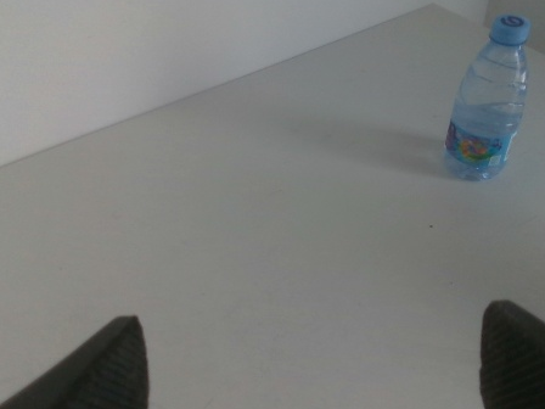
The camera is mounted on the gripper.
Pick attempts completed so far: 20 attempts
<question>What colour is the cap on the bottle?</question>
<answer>Blue.</answer>
<question>The spot at <46, 223> — depth? Answer in a sentence.</question>
<answer>The distance from the camera to the spot at <46, 223> is 21.8 in.</answer>
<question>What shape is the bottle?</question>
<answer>It is roughly cylindrical, narrowing towards the neck.</answer>
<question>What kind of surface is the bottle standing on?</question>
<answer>It is standing on a plain, pale, mostly bare flat surface.</answer>
<question>please estimate depth for the far-off bottle at <484, 104>
Answer in a sentence.</question>
<answer>The image puts the far-off bottle at <484, 104> at a depth of 19.8 in.</answer>
<question>If you measured straight from the spot at <46, 223> to the far-off bottle at <484, 104> with a ruler, what would you get? Answer in a sentence.</question>
<answer>The vector from the spot at <46, 223> to the far-off bottle at <484, 104> has a length of 17.1 in.</answer>
<question>If I'm looking through this camera, how far away is the spot at <185, 171>? Answer in a sentence.</question>
<answer>The range from the camera to the spot at <185, 171> is 23.7 in.</answer>
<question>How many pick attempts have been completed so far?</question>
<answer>20 attempts</answer>
